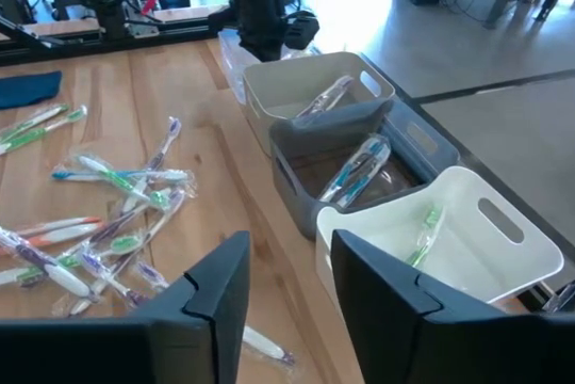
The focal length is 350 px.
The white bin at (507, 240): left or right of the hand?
Right, as far as I can tell.
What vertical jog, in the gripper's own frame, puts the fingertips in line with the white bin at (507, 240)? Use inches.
The up/down offset of the white bin at (507, 240) from the tool axis, in gripper coordinates, is 4.6 in down.
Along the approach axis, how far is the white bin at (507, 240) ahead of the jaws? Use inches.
About 8.5 in along the axis.
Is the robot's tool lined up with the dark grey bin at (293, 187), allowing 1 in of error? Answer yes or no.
No.
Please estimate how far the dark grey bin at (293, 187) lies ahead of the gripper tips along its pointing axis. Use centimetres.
Roughly 26.1 cm.
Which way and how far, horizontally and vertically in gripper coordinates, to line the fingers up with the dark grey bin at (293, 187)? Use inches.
Move the gripper 0.8 in right and 3.0 in down.
